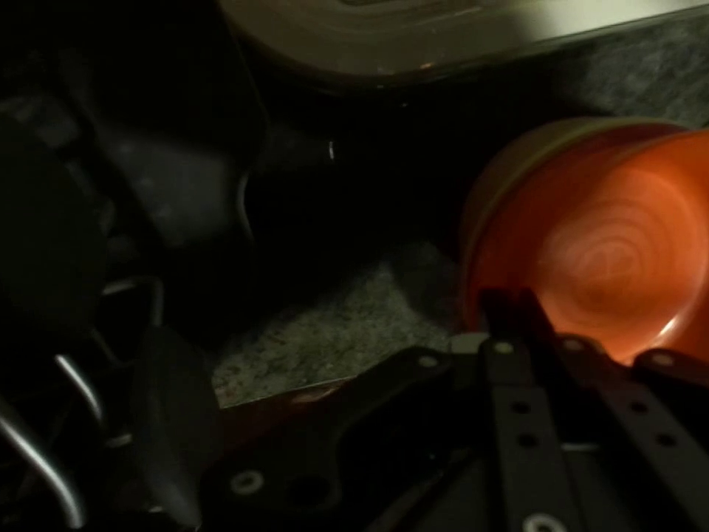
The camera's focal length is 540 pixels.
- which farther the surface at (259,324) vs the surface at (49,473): the surface at (259,324)
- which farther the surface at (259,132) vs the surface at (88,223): the surface at (259,132)
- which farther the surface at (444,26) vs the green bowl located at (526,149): the surface at (444,26)
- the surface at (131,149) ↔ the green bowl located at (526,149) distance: 0.14 m
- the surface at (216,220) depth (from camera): 0.21 m
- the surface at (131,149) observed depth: 0.19 m
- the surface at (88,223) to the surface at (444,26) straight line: 0.18 m
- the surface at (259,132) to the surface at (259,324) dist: 0.10 m
